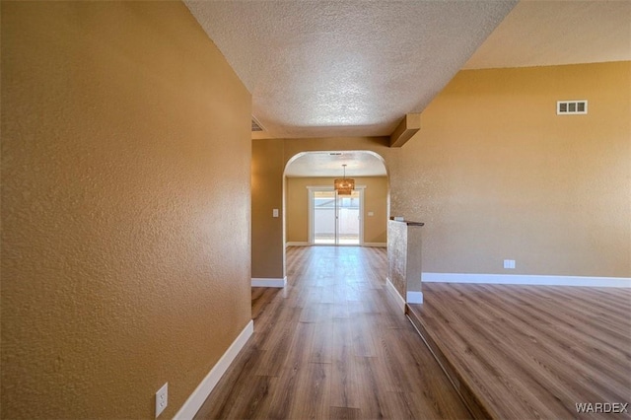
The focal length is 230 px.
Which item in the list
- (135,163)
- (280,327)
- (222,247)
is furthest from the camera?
(280,327)

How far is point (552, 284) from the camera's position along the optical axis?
328 centimetres

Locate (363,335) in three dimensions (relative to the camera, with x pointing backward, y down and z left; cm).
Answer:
(-217, 121, -46)

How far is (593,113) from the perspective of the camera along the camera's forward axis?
3229 mm

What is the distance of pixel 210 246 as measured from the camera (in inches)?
59.7

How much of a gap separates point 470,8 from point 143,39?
168 cm

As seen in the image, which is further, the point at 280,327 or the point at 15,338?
the point at 280,327

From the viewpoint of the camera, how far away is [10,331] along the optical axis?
0.58m

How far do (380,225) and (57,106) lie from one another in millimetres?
7861

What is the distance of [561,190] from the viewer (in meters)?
3.27

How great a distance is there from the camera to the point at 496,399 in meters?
1.35

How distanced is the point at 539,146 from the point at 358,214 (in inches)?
206

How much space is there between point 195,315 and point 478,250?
3757mm

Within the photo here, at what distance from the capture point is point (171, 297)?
1154 mm

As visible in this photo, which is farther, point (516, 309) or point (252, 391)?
point (516, 309)

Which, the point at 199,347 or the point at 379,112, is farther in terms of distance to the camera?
the point at 379,112

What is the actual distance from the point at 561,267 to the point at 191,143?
490cm

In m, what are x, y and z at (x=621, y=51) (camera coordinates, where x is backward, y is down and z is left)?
(-2.97, -2.09, -4.04)

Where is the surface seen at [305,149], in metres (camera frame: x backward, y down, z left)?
(-3.62, -0.97, 0.17)

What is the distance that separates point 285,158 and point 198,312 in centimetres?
272

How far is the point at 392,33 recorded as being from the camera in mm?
1418

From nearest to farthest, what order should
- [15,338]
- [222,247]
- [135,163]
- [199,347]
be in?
1. [15,338]
2. [135,163]
3. [199,347]
4. [222,247]

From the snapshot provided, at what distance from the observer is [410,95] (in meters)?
2.21
